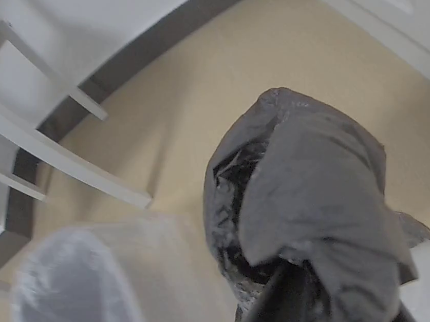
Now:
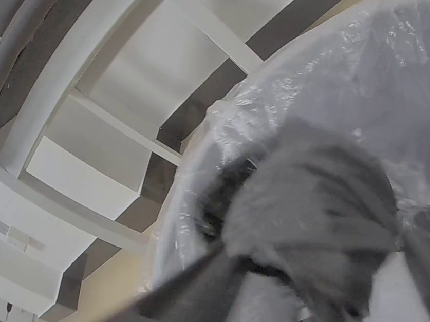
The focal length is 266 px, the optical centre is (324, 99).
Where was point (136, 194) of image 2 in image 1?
[1, 228]
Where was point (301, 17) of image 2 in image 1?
[147, 51]
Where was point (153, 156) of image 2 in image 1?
[11, 190]
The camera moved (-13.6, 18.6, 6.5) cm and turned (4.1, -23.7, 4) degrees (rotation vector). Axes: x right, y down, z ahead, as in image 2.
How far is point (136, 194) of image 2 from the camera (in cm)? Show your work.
Match in image 1: (1, 228)
Lens distortion: too large to triangulate
Depth by eye ≈ 58.7 cm
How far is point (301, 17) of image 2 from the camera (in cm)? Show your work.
Match in image 1: (147, 51)
Lens distortion: too large to triangulate
Depth by eye ≈ 77.5 cm
